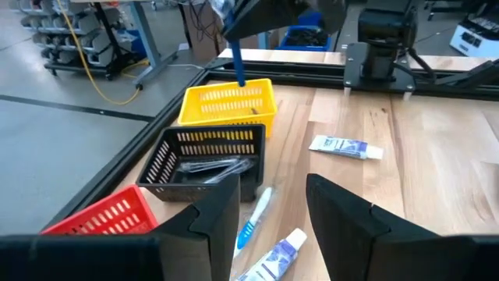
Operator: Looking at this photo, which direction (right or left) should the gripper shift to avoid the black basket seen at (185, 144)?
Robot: right
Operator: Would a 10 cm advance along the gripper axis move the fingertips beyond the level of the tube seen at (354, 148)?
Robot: no
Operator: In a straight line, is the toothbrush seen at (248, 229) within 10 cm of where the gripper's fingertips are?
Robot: no
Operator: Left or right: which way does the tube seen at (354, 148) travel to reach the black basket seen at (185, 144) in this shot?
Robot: left
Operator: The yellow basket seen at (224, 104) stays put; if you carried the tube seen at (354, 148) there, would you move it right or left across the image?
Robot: left
